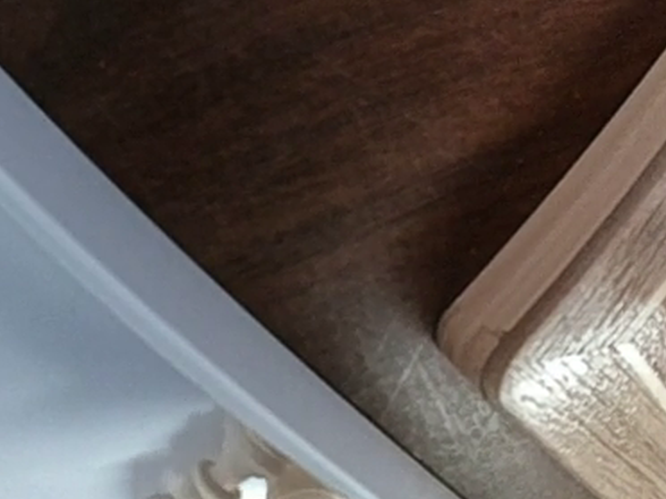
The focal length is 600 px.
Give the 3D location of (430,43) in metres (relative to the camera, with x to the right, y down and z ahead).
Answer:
(0.019, -0.039, 0.110)

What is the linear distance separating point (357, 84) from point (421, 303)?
46 mm

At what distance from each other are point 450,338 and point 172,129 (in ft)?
0.22

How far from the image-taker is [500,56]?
0.374 feet

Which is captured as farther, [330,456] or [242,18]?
[242,18]

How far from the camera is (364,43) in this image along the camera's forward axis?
10.8cm

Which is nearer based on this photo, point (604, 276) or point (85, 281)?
point (85, 281)

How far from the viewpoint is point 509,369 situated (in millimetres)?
102

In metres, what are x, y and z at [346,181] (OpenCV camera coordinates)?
(0.003, -0.013, 0.113)

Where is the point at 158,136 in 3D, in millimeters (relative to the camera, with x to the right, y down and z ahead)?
(-31, -20, 103)

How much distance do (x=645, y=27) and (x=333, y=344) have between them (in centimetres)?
10.0

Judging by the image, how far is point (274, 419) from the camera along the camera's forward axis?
7.5 centimetres

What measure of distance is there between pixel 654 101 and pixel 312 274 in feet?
0.26

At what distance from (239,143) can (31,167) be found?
0.04 meters

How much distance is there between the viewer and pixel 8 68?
0.310ft

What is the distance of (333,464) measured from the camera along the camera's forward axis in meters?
0.08

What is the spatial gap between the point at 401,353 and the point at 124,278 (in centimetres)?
6.9

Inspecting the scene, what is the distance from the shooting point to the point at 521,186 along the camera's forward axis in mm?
121

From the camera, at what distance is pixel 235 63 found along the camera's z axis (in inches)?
4.08

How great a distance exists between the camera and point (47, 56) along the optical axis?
9.6cm

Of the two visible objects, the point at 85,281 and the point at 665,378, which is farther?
the point at 665,378
